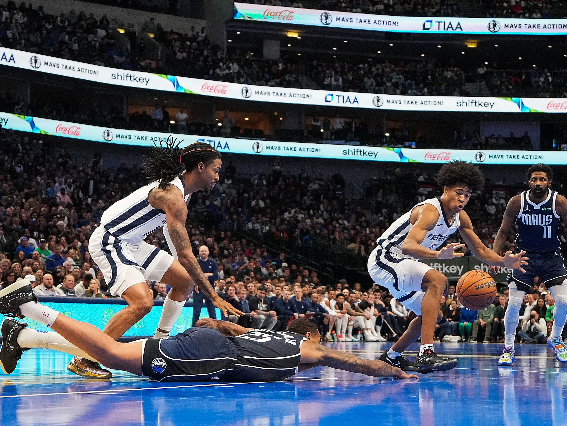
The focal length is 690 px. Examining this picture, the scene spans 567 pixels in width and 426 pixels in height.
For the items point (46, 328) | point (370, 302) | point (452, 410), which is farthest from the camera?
point (370, 302)

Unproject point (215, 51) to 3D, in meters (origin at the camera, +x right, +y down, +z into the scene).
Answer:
(-3.22, -7.60, 32.46)

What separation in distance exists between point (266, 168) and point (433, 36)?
11.1 m

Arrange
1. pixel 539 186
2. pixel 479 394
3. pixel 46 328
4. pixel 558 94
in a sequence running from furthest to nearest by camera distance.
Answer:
pixel 558 94 > pixel 46 328 > pixel 539 186 > pixel 479 394

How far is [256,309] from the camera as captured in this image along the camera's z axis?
15105 mm

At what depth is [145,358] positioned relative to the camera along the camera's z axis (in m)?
4.51

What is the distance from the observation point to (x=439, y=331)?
1738cm

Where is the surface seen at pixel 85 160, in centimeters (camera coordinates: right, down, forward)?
(-832, -220, 2895)

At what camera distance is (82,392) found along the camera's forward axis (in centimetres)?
430

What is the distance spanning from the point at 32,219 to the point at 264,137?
16178 millimetres

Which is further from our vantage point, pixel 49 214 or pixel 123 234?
pixel 49 214

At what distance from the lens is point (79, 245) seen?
53.2ft

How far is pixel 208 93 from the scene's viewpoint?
30738 mm

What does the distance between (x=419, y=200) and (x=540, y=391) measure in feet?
89.5

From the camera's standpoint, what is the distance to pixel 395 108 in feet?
110

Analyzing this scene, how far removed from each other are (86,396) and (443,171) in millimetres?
3805

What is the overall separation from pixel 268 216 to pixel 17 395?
2315 centimetres

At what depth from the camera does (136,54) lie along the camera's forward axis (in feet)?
101

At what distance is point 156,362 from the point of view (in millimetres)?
4509

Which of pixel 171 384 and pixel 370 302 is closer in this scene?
pixel 171 384

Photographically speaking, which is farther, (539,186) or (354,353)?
(354,353)

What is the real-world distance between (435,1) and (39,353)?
31.7 m

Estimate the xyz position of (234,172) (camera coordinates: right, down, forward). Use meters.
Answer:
(-2.16, -1.78, 30.59)
